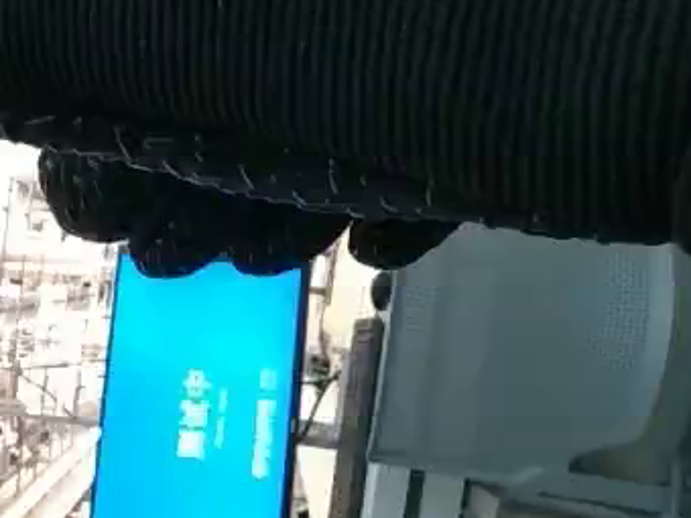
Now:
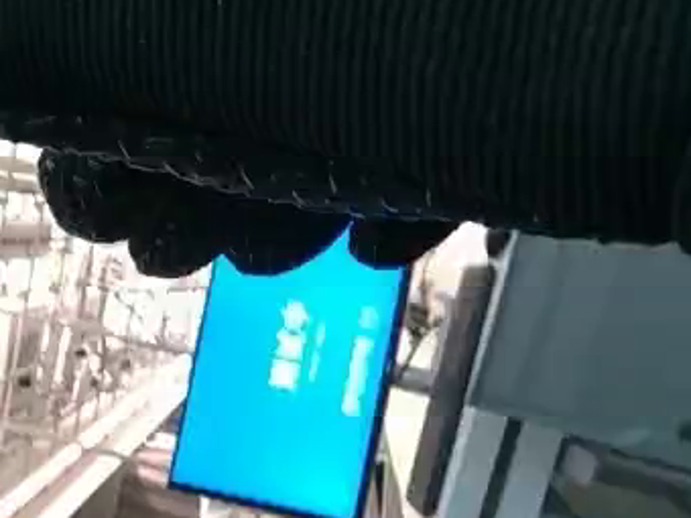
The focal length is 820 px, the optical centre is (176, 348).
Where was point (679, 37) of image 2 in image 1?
on the gripper
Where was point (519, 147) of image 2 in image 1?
on the gripper
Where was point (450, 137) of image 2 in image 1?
on the gripper
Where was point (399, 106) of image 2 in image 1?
on the gripper
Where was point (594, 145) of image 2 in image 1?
on the gripper
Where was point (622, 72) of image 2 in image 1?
on the gripper
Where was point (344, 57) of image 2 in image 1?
on the gripper
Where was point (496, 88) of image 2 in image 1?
on the gripper
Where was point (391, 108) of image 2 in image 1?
on the gripper
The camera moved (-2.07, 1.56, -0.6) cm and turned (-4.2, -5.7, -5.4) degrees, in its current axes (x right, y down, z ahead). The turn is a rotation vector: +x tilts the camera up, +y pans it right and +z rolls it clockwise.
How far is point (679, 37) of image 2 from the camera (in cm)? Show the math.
Match in image 1: it moves with the camera, so can't triangulate
Depth ≈ 4.7 cm
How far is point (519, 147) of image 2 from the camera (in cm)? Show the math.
Match in image 1: it moves with the camera, so can't triangulate
Depth ≈ 5.2 cm
